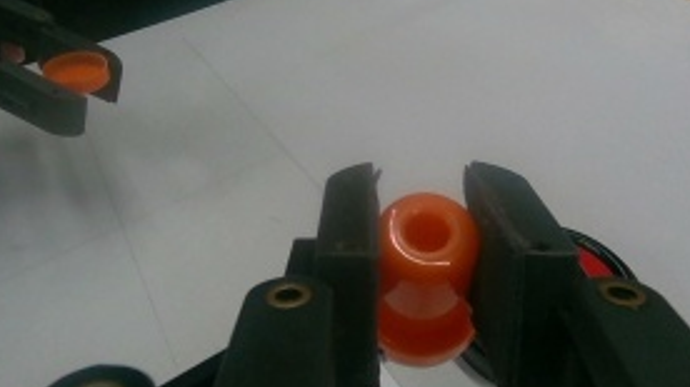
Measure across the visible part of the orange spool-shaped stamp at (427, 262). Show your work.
True size ≈ 3.0 cm
Edges: (425, 365), (429, 193)
Apparent size = √((429 − 425)² + (365 − 193)²) = 172 px
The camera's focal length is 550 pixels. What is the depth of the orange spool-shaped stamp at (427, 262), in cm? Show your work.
Distance from the camera = focal length × true size / apparent size = 550 × 3.0 / 172 = 9.6 cm
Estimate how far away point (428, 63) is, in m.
0.356
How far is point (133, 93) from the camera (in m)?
0.378
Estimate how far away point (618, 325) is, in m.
0.063
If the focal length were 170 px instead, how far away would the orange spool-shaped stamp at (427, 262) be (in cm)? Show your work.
Distance from the camera = focal length × true size / apparent size = 170 × 3.0 / 172 = 3.0 cm
